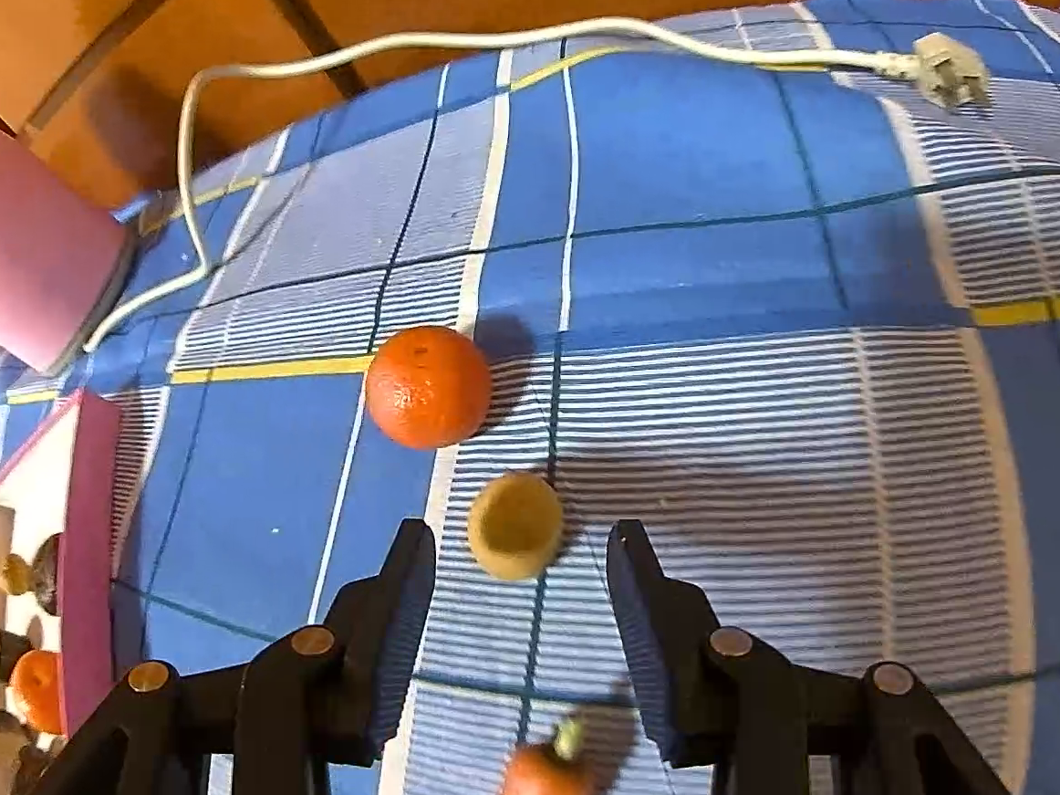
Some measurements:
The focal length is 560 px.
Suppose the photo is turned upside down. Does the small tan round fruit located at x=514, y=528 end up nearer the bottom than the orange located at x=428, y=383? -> no
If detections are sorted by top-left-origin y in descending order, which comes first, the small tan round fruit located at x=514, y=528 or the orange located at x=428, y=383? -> the small tan round fruit
